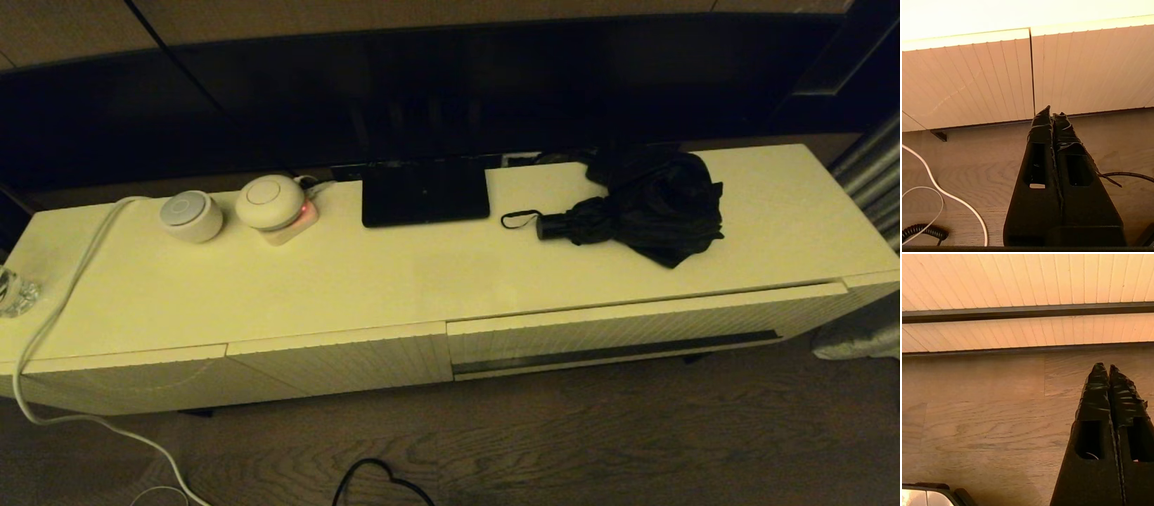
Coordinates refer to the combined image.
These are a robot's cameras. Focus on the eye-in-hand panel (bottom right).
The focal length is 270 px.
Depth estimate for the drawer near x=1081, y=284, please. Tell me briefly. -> Close to 43.3 cm.
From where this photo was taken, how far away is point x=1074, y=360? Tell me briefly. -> Roughly 71.8 cm.
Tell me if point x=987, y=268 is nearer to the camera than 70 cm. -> yep
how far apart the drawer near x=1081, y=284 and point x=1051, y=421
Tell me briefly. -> Just about 35.0 cm.
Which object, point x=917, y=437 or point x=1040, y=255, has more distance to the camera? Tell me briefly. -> My answer is point x=917, y=437.
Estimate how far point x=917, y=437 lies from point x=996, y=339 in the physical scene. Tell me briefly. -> About 32.9 cm.
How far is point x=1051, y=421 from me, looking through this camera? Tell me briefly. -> That's 67.2 cm.
